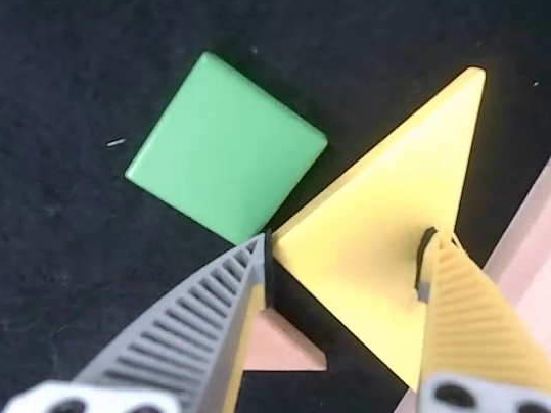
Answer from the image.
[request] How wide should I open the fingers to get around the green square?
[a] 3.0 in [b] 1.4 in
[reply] b
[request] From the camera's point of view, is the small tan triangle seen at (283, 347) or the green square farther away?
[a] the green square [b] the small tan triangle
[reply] b
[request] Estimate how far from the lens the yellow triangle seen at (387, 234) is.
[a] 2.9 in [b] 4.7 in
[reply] b
